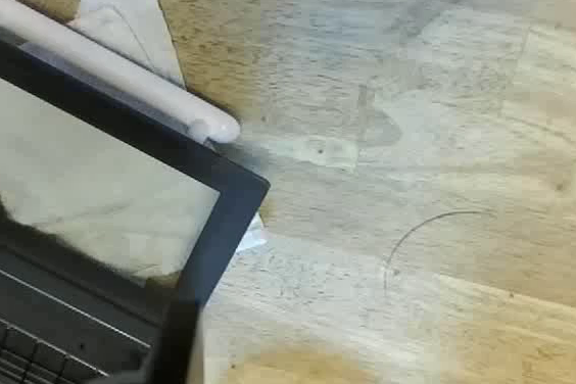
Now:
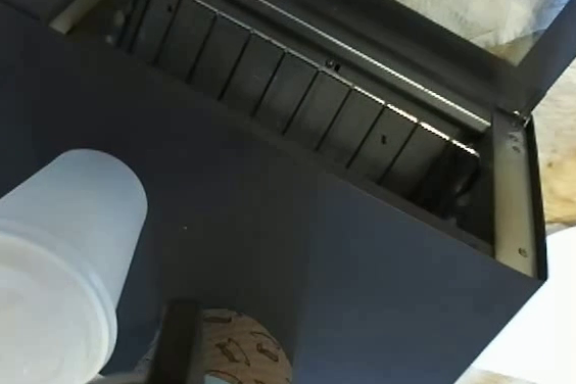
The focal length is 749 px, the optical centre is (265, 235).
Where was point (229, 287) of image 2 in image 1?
out of view
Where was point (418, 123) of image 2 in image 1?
[69, 355]
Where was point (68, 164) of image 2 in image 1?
out of view
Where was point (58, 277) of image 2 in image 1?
out of view
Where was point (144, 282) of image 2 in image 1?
out of view
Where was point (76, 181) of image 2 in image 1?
out of view
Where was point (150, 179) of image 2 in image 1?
out of view
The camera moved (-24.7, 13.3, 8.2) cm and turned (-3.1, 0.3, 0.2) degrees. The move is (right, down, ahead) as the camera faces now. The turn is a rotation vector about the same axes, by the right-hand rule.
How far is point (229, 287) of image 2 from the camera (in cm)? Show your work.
Match in image 1: out of view, so can't triangulate
Estimated depth ≈ 42.1 cm
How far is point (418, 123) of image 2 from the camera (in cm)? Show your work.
Match in image 1: (69, 355)
Lens distortion: small
Without the rotation = (69, 355) rotated by (3.1, -0.3, -0.2) degrees = (67, 315)
Parallax in x = 67 - 418 = -351 px
Pixels from centre = 67 - 265 = -198 px
Depth = (focal length × move right - pixels from centre × move ahead) / parallax = (749 × (-24.7) - (-198) × 8.2) / (-351) = (-18500.3 - (-1623.6)) / (-351) = -16876.7 / (-351) = 48.1 cm
